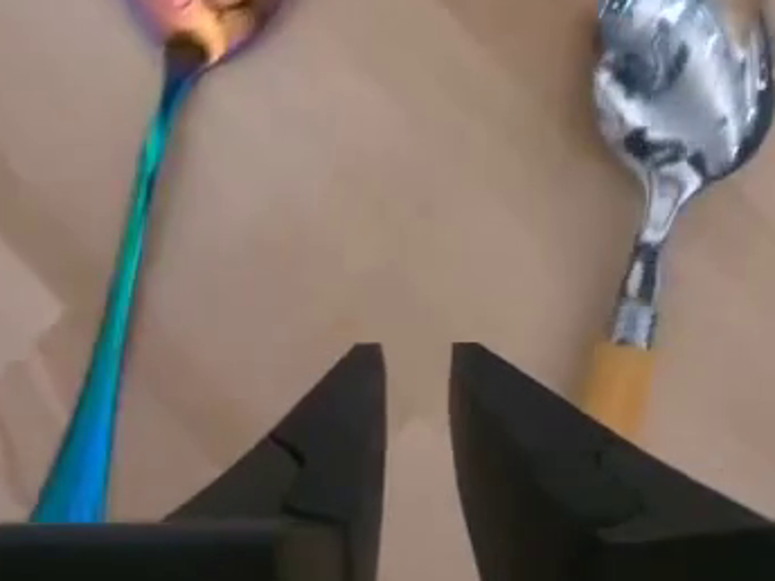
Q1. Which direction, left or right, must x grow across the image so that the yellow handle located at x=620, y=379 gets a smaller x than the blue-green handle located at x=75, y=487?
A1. Left.

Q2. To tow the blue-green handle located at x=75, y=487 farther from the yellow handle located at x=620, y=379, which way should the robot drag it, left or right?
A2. Left.

